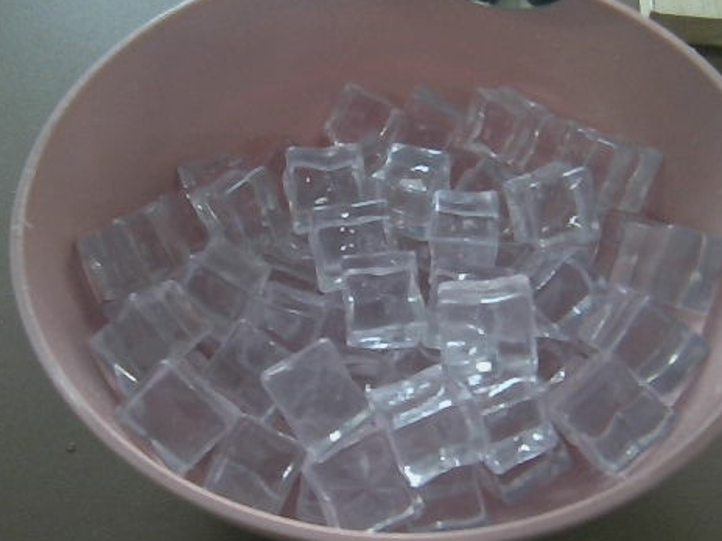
[request] Compared with pixel (x=321, y=205), is pixel (x=523, y=314) farther from the camera?
(A) Yes
(B) No
[reply] B
[request] Compared with pixel (x=358, y=89), is pixel (x=623, y=126) farther from the camera?
(A) No
(B) Yes
[reply] A
[request] Compared with pixel (x=450, y=518), is pixel (x=719, y=27) farther from the camera?
(A) No
(B) Yes
[reply] B
[request] What distance separates pixel (x=584, y=425) from the camera?
(A) 0.086 m
(B) 0.279 m
(C) 0.127 m
(D) 0.188 m
[reply] D
[request] Determine the distance from pixel (x=523, y=314) to pixel (x=623, y=126).
(A) 0.032 m
(B) 0.071 m
[reply] B
[request] I want to know how far pixel (x=584, y=425) is from pixel (x=321, y=205).
(A) 0.072 m
(B) 0.110 m
[reply] B
